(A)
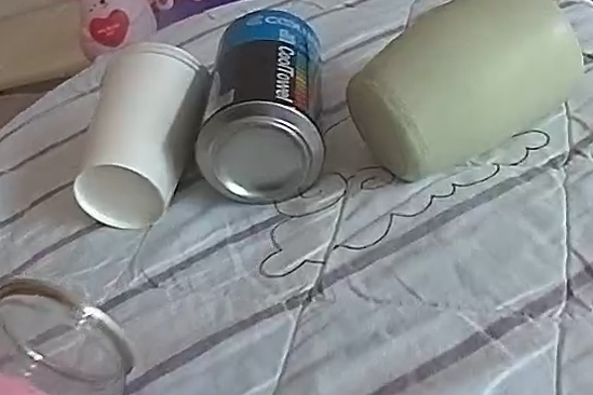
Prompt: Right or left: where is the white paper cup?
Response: left

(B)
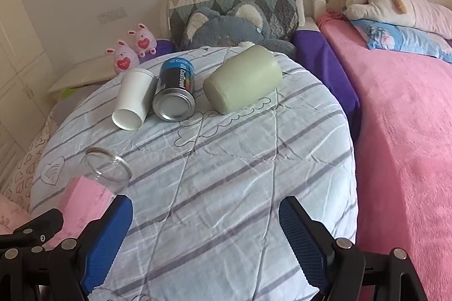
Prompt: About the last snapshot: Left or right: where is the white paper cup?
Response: left

